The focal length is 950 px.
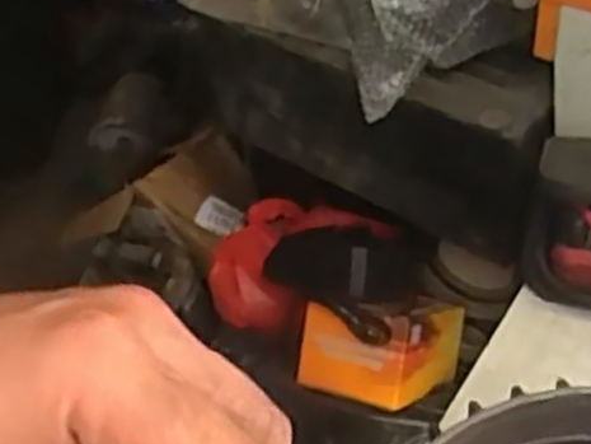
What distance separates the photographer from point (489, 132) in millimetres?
727

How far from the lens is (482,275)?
3.119 ft

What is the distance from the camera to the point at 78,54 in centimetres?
197.7

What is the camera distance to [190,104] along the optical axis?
5.336 feet

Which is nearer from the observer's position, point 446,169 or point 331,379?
point 446,169

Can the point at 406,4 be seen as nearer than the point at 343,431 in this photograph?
Yes

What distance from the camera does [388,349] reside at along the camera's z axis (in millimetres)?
830

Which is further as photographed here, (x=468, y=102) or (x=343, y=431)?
(x=343, y=431)

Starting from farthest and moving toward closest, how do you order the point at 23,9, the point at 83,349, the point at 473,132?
the point at 23,9 > the point at 473,132 > the point at 83,349

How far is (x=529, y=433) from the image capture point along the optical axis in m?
0.324

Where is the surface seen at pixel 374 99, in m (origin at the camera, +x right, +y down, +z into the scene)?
(0.063, -0.098, 0.756)

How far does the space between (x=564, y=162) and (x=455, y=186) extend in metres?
0.191

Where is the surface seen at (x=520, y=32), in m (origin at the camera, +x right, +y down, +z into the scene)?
(0.180, -0.152, 0.743)

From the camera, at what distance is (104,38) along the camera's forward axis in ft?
6.605

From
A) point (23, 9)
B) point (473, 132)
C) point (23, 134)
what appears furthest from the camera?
point (23, 9)

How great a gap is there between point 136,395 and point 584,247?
0.395 m

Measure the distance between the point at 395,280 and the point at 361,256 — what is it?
8.8cm

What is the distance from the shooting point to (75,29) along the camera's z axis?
1990 millimetres

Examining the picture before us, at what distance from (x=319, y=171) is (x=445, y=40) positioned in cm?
21.4

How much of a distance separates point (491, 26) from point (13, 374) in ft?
1.920

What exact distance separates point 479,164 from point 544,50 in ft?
0.380

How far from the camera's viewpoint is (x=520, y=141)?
0.722 metres

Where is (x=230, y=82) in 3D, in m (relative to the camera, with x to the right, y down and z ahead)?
(-0.062, -0.137, 0.939)
